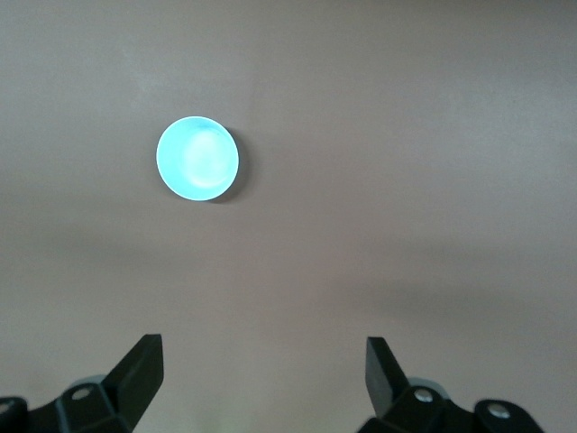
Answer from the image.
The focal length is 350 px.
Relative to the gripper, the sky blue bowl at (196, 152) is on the left.
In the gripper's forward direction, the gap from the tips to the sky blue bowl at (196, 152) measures 39cm.
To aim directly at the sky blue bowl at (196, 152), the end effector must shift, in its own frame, up.
